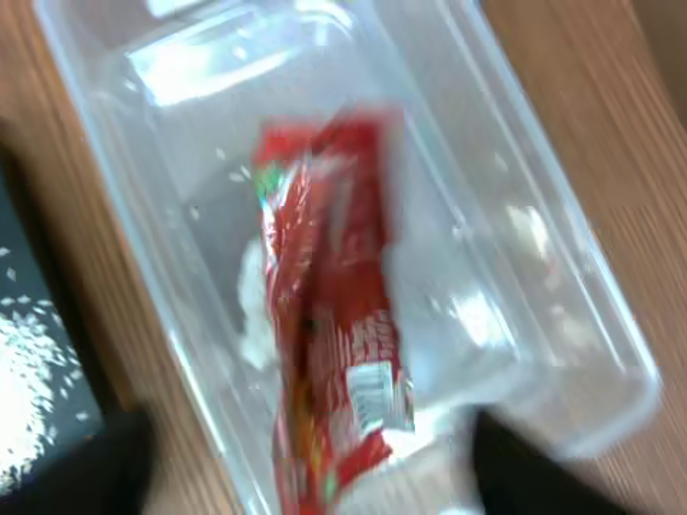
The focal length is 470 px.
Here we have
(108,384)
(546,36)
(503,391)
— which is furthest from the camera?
(546,36)

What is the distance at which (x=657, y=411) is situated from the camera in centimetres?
31.8

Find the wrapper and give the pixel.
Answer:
(334, 315)

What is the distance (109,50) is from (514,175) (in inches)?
11.37

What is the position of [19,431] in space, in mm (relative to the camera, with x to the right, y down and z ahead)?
(-197, 106, 268)

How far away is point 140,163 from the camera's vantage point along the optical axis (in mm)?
299

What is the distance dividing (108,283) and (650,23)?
418 mm

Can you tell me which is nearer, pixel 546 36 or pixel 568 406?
pixel 568 406

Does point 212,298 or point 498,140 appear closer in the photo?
point 212,298

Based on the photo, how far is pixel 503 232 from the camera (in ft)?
1.051

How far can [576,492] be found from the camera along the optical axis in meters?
0.074

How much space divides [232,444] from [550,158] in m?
0.285

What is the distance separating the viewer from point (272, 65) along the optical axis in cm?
31.7

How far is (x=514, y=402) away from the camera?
1.006 ft

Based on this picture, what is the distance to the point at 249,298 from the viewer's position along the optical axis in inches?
11.66

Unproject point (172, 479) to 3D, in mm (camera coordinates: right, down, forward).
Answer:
(-106, 138, 280)

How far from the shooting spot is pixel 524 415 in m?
0.306

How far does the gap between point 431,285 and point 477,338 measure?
0.046 m
